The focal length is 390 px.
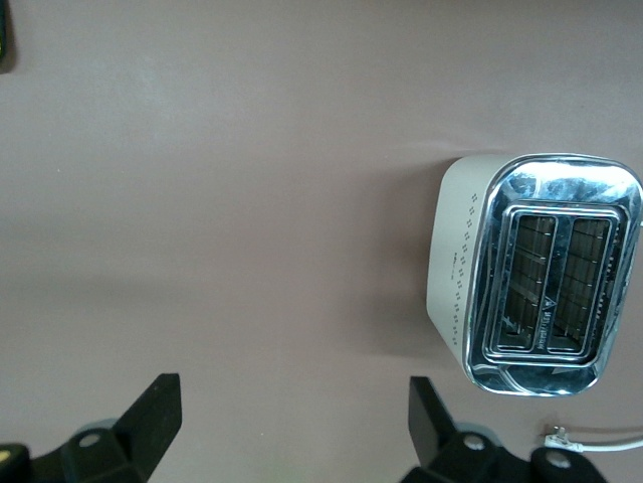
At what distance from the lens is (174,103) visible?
51.2 centimetres

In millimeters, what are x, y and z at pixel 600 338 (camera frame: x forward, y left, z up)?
(393, -282, -97)

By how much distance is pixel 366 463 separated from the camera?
0.631m

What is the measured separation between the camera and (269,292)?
0.568 metres

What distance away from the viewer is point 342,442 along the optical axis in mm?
623

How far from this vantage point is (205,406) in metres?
0.609

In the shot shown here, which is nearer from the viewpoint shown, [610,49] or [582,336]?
[582,336]

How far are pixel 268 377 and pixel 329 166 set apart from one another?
332mm

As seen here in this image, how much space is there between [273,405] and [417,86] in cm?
51.2

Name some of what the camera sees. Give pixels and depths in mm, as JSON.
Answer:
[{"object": "cream toaster", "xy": [547, 288], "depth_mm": 381}]

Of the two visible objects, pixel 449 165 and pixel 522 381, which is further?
pixel 449 165

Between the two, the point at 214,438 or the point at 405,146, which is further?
the point at 214,438

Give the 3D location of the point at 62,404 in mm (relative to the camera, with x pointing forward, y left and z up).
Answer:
(609, 413, -254)

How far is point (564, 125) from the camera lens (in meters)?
0.518

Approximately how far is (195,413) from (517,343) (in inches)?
19.11

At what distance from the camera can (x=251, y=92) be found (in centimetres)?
50.9

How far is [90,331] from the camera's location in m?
0.582

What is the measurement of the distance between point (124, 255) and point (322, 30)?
0.410 metres
